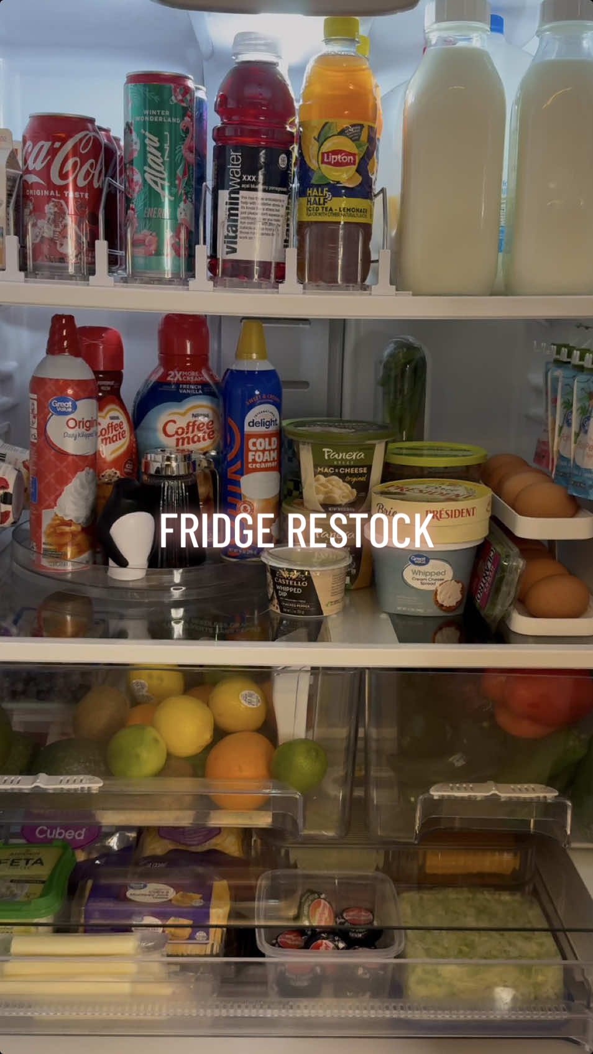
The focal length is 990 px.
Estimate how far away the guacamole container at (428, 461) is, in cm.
127.2
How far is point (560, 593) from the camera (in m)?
1.137
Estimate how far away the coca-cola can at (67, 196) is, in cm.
105.3
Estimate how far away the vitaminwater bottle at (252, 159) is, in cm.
105.8
